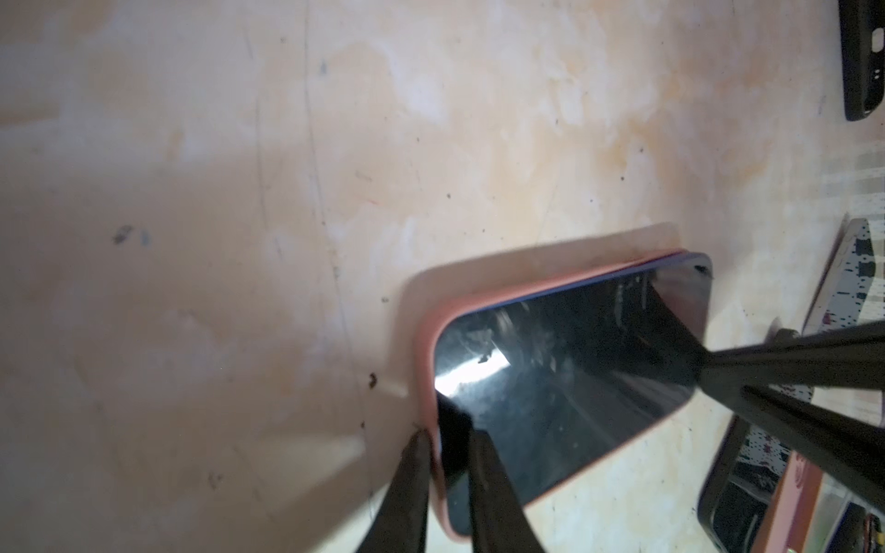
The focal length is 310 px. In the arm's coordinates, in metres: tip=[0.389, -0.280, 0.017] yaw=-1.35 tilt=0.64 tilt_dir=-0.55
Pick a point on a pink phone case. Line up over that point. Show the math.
Pink phone case: pixel (425, 353)
Where the gripper would land: (446, 453)
Gap right in the image ≈ -0.008 m
Gap up in the image ≈ 0.029 m
Image right, in the arm's axes = (cos(yaw), sin(yaw)) = (cos(-1.35), sin(-1.35)) = (0.219, -0.976)
Image up, in the arm's axes = (-sin(yaw), cos(yaw)) = (0.976, 0.219)
Move = gap right × image right + gap up × image up = -0.008 × (0.219, -0.976) + 0.029 × (0.976, 0.219) = (0.027, 0.014) m
Target = tip + move = (0.389, -0.280) + (0.027, 0.014) = (0.416, -0.266) m
Length of the move = √(0.027² + 0.014²) = 0.030 m
Already lined up (within 0.02 m)? 0.030 ≥ 0.02, so no
